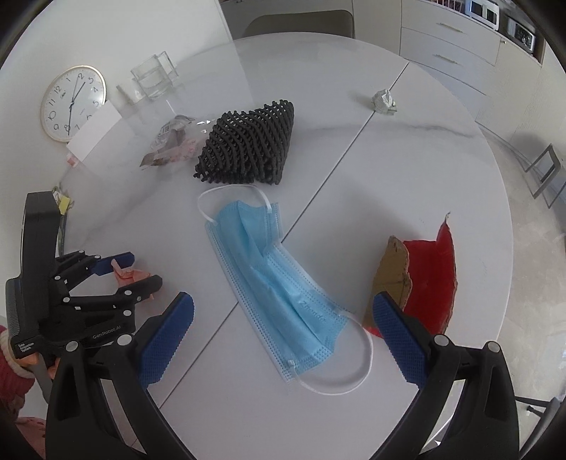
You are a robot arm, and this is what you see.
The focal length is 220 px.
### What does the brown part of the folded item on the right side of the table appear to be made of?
It appears to be made of cardboard.

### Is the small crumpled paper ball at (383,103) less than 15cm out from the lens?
no

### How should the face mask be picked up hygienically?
By its ear loops.

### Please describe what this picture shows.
A pale tabletop holds a light-blue face mask, a black textured piece, a red and brown folded item and some crumpled scraps, with black robotic grippers at the edges of the view.

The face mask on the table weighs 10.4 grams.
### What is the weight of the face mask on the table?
The face mask weighs 10.4 grams.

